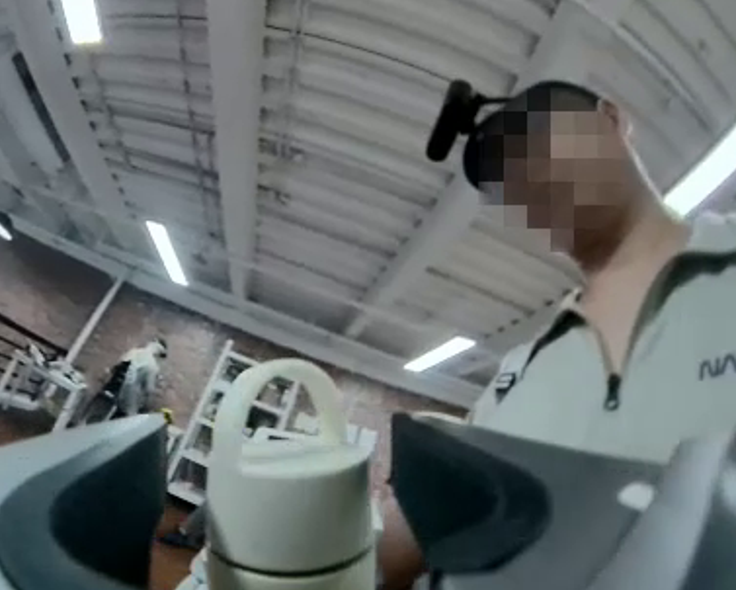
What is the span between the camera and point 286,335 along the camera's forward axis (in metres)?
4.026

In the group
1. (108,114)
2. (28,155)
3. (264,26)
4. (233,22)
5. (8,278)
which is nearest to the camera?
(233,22)

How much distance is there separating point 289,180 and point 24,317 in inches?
176.77

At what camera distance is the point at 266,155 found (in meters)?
1.997

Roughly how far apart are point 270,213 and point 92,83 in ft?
6.594

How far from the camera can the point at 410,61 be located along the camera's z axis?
4.503ft

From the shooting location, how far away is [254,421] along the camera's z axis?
3.140 m

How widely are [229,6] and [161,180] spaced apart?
2105 millimetres

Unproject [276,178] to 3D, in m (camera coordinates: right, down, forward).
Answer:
(-0.709, -0.954, 2.194)

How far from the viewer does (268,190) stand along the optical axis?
91.27 inches

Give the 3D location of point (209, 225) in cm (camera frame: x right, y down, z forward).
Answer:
(-172.5, -78.1, 287.3)

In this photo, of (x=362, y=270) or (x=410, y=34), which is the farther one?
(x=362, y=270)

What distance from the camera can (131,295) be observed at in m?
3.308

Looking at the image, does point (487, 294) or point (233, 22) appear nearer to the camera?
point (233, 22)

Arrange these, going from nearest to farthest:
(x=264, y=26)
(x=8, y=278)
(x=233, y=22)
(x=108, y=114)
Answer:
(x=233, y=22) < (x=264, y=26) < (x=108, y=114) < (x=8, y=278)

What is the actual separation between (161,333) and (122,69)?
10.635 ft

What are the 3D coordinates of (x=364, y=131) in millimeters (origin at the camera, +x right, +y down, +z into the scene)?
(19, -1044, 1772)

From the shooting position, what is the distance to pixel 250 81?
4.420 ft

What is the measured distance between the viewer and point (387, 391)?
14.227 feet

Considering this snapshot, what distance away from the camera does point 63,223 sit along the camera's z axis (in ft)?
9.712

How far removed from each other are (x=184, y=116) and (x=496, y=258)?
282.9cm

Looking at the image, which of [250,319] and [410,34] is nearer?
[410,34]

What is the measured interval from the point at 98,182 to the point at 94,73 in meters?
1.280
